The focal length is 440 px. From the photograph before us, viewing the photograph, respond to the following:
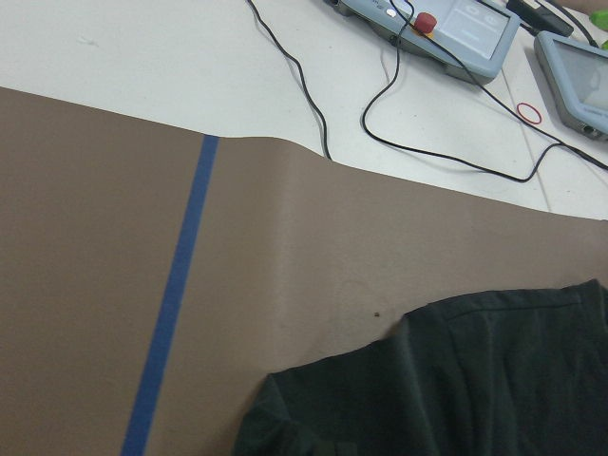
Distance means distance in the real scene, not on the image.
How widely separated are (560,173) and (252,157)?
1.544 feet

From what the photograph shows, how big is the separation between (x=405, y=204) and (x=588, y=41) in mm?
755

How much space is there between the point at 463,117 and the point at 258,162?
395 mm

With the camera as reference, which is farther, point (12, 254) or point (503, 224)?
point (503, 224)

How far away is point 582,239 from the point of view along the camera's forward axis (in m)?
0.36

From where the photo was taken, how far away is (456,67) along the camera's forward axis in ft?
2.05

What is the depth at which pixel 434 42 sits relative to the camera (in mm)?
614

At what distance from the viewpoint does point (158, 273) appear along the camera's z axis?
244 mm

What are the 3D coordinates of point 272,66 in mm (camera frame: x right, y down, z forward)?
(-39, -200, 539)

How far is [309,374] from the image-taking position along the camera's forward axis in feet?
0.77

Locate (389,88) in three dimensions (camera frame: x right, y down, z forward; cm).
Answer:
(11.3, -18.7, 58.3)

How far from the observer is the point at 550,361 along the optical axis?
0.28m

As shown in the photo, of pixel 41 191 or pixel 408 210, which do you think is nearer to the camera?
pixel 41 191

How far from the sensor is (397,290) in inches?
11.15

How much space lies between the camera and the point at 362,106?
1.791ft

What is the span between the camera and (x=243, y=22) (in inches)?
22.52

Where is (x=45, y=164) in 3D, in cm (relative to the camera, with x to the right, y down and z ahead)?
(-15.4, -3.9, 26.1)

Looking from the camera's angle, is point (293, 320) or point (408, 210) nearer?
point (293, 320)

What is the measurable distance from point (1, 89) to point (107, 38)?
0.24 metres

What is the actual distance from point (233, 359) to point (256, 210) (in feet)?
0.32

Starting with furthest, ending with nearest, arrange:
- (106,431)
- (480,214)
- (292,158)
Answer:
(480,214) > (292,158) > (106,431)

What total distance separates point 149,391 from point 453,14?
693 mm

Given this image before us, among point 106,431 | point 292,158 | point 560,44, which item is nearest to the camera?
point 106,431
